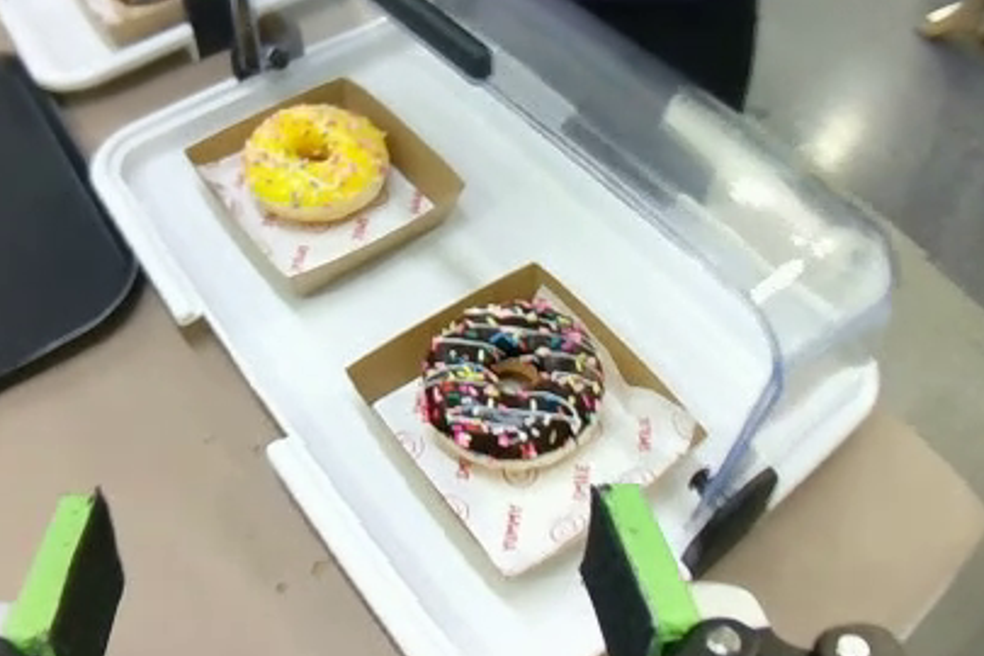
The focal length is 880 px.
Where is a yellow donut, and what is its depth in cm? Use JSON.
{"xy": [317, 161], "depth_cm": 57.6}
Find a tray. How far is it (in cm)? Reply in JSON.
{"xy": [462, 623], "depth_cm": 38.5}
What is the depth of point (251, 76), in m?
0.63
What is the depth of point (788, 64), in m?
2.08
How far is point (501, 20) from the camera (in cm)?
39.8
